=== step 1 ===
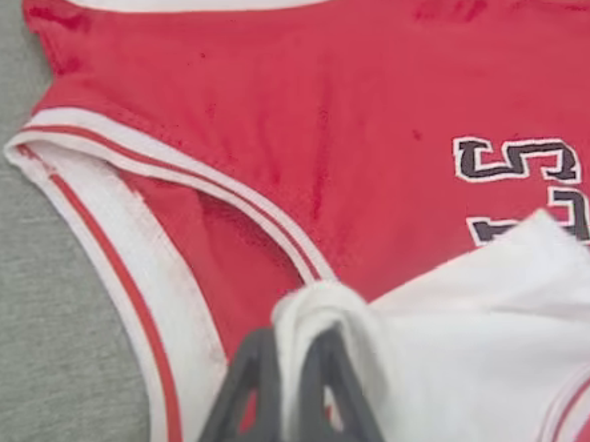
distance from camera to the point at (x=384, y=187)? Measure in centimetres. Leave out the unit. 24.6
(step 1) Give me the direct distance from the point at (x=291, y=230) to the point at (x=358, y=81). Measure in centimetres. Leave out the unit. 9.2
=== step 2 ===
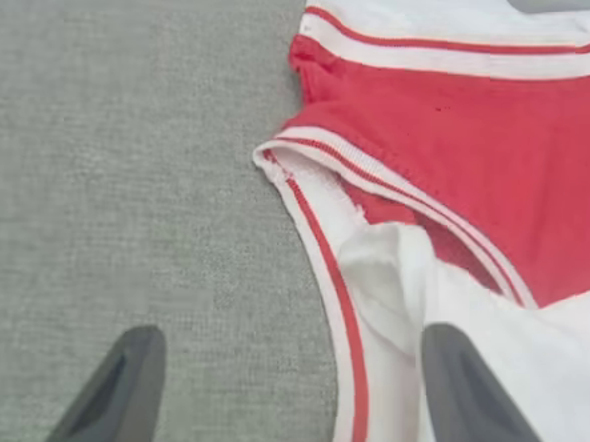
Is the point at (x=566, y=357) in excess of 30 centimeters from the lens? no
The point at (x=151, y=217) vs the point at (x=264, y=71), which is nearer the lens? point at (x=151, y=217)
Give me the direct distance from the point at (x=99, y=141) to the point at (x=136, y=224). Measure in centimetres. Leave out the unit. 3.9
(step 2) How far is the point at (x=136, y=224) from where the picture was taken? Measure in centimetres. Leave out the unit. 20.1
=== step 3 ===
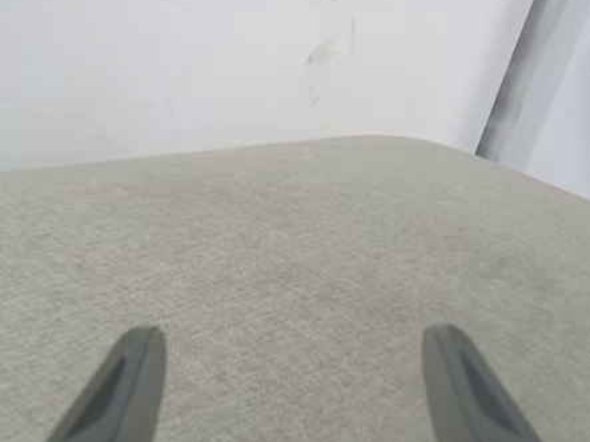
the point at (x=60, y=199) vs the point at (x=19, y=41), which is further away point at (x=19, y=41)
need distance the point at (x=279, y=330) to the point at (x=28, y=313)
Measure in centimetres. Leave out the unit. 8.1
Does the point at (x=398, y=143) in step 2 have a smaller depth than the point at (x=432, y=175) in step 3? yes
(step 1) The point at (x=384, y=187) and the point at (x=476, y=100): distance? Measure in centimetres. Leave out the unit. 8.2
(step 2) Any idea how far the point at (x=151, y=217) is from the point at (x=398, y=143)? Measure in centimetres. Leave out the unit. 9.5
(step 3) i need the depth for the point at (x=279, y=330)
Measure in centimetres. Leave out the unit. 22.5
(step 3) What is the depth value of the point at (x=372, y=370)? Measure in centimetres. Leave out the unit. 21.5
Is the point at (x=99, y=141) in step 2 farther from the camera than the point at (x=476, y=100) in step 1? no
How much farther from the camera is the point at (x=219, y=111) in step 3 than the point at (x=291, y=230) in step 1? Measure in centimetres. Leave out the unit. 47.4
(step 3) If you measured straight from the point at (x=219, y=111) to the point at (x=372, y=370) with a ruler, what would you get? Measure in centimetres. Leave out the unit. 51.0
